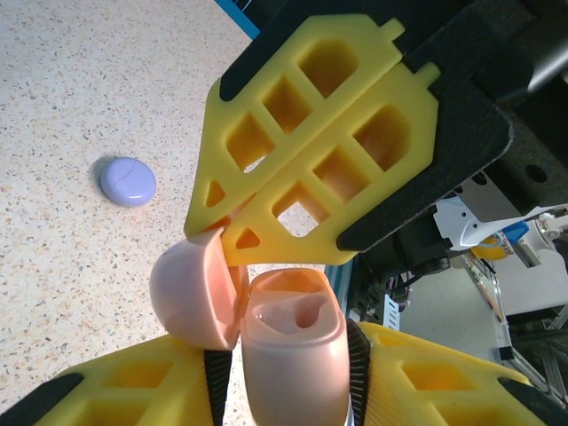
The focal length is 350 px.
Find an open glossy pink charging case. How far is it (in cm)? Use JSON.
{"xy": [293, 355], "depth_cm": 6.1}
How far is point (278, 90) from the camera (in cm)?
7.6
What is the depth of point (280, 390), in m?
0.061
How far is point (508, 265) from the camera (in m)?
1.553
